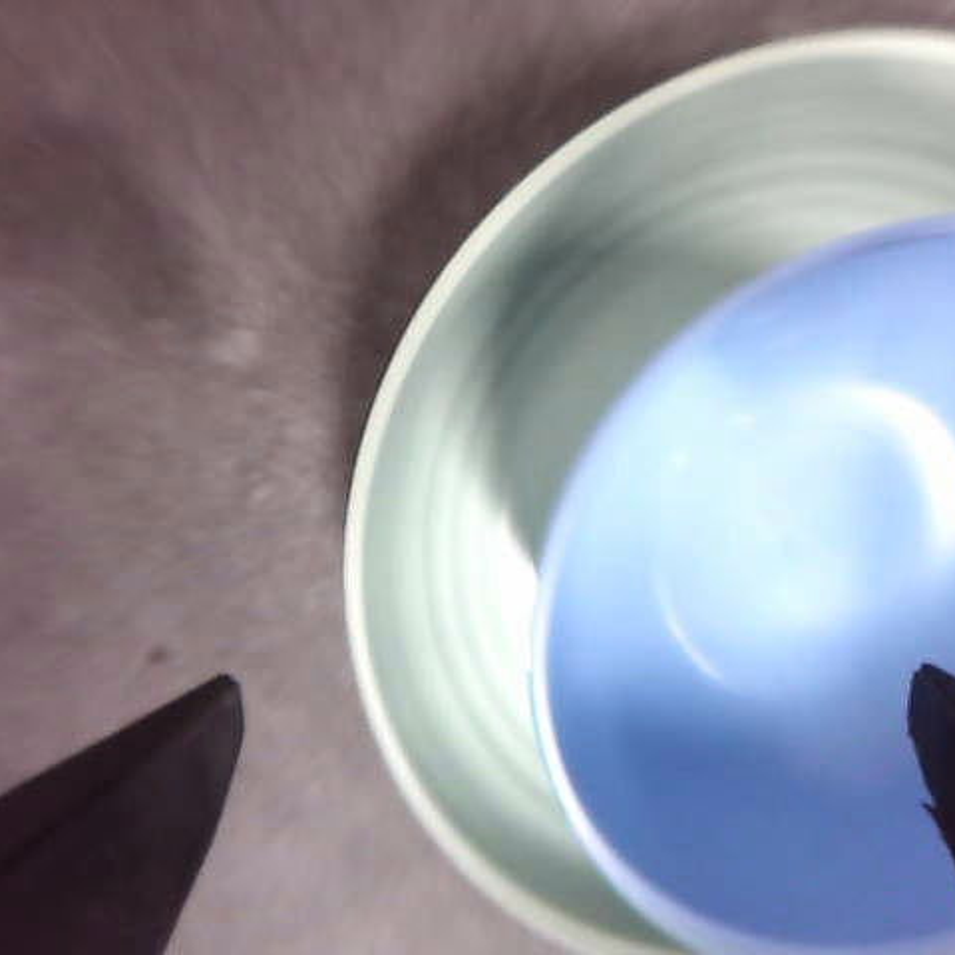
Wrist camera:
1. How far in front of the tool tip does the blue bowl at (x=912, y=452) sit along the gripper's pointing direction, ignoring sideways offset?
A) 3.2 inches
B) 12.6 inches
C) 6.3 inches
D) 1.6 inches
A
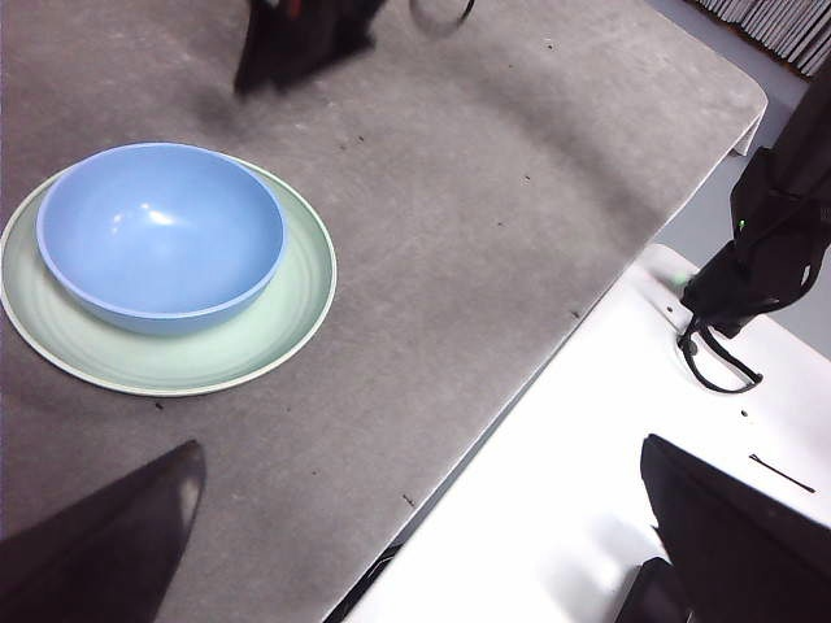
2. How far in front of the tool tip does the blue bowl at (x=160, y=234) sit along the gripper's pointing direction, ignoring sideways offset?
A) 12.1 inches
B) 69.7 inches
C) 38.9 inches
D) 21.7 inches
A
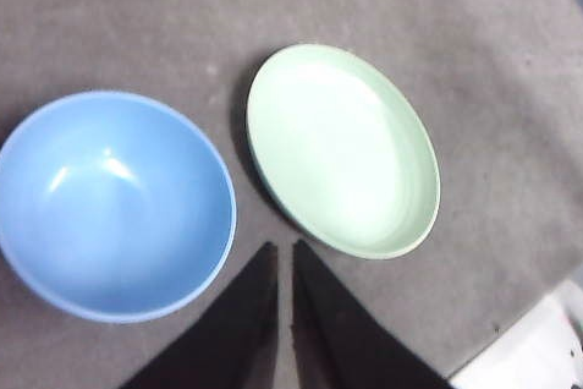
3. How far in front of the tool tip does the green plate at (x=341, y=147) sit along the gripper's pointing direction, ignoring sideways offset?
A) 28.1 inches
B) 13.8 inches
B
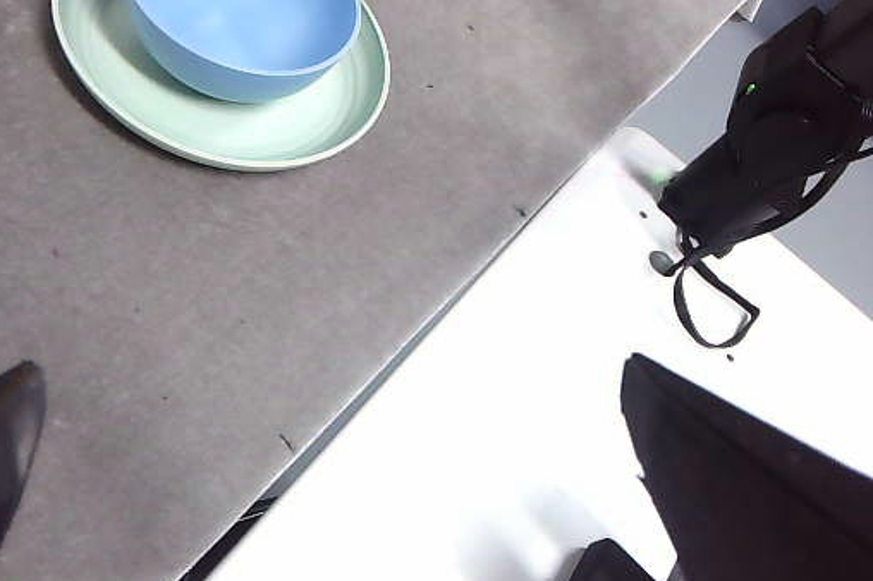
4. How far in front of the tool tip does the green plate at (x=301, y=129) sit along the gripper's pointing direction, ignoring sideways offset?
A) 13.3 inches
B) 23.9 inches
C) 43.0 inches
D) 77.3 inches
A
